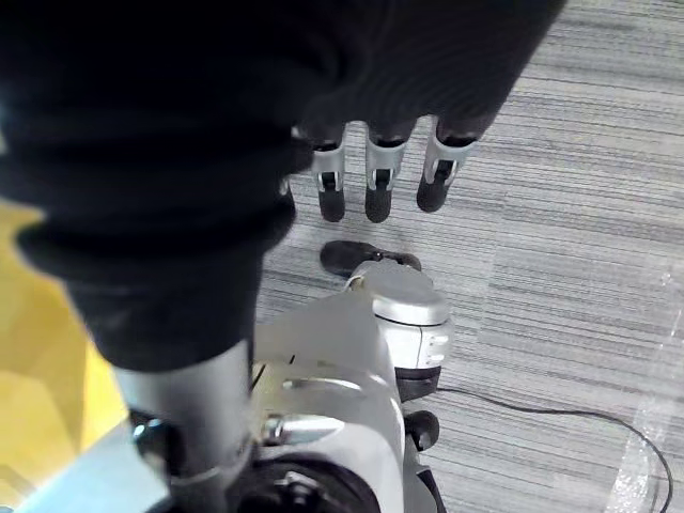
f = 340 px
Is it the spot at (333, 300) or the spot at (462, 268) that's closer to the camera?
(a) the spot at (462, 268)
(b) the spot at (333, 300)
b
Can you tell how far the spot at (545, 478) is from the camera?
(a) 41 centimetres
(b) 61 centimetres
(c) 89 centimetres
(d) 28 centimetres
b
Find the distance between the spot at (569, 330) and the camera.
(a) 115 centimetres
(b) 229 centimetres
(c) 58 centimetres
c
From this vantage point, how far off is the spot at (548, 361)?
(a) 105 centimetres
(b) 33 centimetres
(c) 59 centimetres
c
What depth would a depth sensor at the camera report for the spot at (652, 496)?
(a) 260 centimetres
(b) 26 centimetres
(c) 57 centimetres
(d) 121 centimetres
c
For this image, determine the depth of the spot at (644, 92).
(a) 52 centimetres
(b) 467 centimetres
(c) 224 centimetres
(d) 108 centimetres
a
